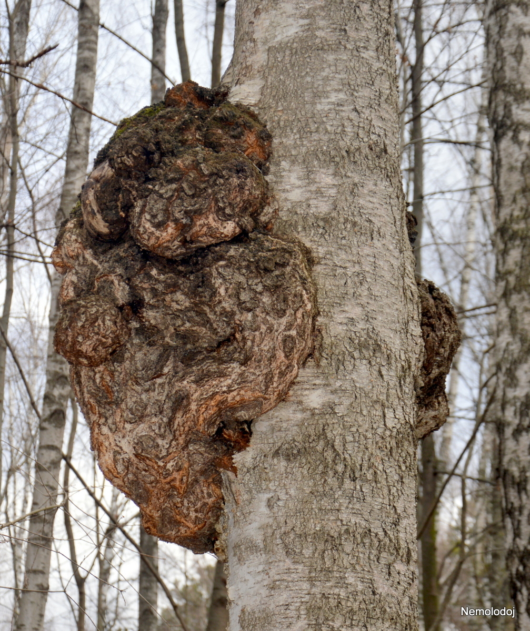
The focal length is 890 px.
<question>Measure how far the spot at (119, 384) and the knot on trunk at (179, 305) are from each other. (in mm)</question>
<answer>approximately 156 millimeters</answer>
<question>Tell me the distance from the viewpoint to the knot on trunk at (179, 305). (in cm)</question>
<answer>approximately 135.3 centimeters</answer>
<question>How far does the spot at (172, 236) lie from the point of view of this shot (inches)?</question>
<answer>approximately 52.7 inches</answer>
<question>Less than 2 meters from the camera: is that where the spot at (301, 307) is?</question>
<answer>yes</answer>
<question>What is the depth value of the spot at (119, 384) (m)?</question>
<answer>approximately 1.381 meters</answer>
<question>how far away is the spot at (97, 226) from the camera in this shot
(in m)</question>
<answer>approximately 1.434 meters</answer>
